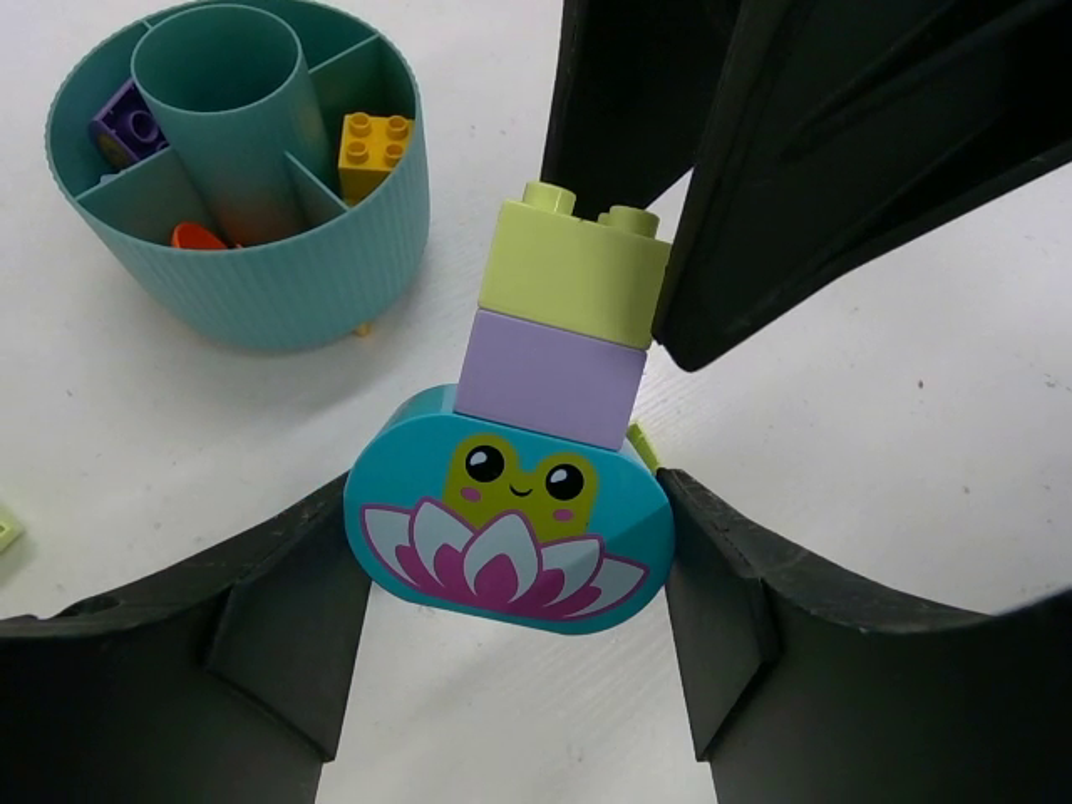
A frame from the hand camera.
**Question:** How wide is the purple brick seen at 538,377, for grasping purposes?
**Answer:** Approx. 1.8 cm

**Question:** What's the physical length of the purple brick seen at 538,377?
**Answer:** Approx. 3.1 cm

